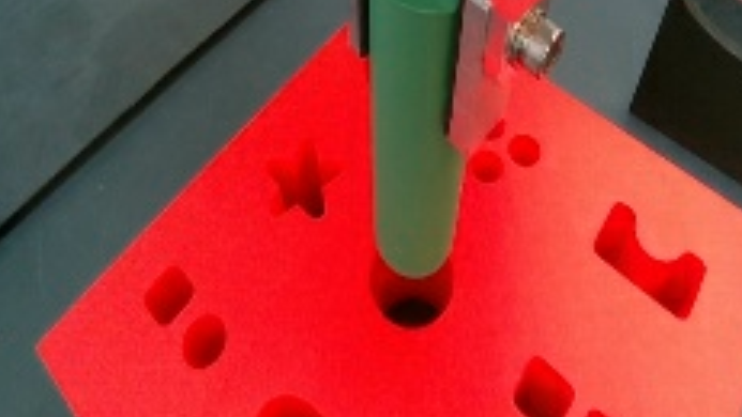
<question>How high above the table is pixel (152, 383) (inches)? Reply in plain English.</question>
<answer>Measured up from the table, pixel (152, 383) is at 2.0 inches.</answer>
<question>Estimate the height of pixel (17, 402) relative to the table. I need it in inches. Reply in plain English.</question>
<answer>Relative to the table, the height of pixel (17, 402) is 0.0 inches.</answer>
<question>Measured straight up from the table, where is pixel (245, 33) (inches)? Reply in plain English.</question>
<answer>Relative to the table, the height of pixel (245, 33) is 0.0 inches.</answer>
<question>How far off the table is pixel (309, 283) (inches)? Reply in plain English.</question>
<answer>Relative to the table, the height of pixel (309, 283) is 2.0 inches.</answer>
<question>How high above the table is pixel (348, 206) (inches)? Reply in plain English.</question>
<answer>Relative to the table, the height of pixel (348, 206) is 2.0 inches.</answer>
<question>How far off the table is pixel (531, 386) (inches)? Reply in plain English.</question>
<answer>Relative to the table, the height of pixel (531, 386) is 1.3 inches.</answer>
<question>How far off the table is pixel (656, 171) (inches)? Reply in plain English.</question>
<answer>Relative to the table, the height of pixel (656, 171) is 2.0 inches.</answer>
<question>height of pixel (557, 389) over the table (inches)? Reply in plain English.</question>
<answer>Relative to the table, the height of pixel (557, 389) is 1.7 inches.</answer>
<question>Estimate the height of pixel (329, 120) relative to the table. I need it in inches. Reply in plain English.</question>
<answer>Relative to the table, the height of pixel (329, 120) is 2.0 inches.</answer>
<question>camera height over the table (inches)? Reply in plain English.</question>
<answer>The lens's height over the table is 9.5 inches.</answer>
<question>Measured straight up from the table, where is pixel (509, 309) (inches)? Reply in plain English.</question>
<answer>Relative to the table, the height of pixel (509, 309) is 2.0 inches.</answer>
